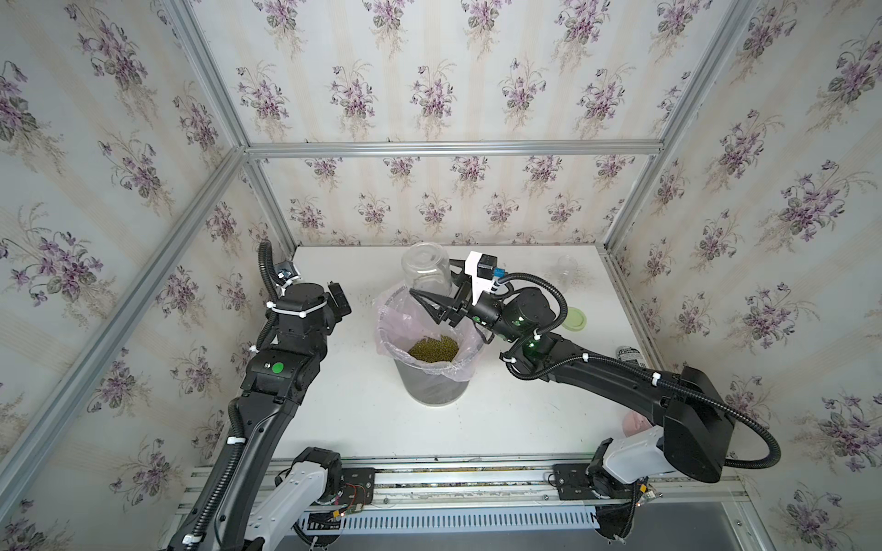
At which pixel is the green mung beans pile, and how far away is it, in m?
(442, 348), 0.925 m
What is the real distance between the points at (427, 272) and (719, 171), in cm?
79.3
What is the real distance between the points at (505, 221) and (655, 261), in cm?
49.5
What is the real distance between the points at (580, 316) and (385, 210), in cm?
72.6
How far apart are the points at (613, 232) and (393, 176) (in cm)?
81.3
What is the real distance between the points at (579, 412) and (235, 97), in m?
1.197
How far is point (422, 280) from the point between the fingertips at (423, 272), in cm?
4.3
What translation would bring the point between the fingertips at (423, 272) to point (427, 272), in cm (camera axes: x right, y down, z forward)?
1.0, -0.1, -6.0
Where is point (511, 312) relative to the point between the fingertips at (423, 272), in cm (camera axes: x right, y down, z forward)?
14.7, 6.6, -6.6
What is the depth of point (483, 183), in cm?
109.4
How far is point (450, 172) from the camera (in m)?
1.061
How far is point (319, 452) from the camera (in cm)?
67.9
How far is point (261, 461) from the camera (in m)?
0.475
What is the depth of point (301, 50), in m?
0.803
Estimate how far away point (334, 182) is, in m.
1.078
